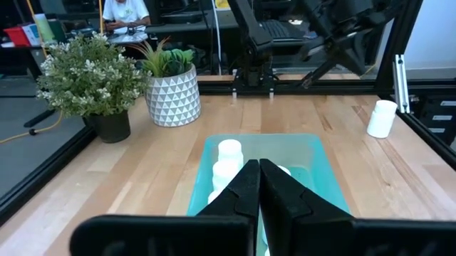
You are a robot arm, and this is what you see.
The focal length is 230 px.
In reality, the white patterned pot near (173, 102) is 12.5 cm wide.
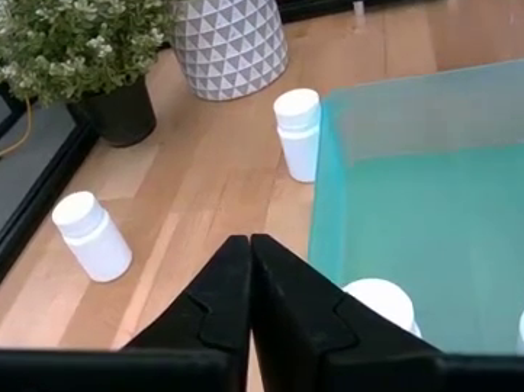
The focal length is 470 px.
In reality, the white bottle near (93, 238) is 4.0 cm wide.
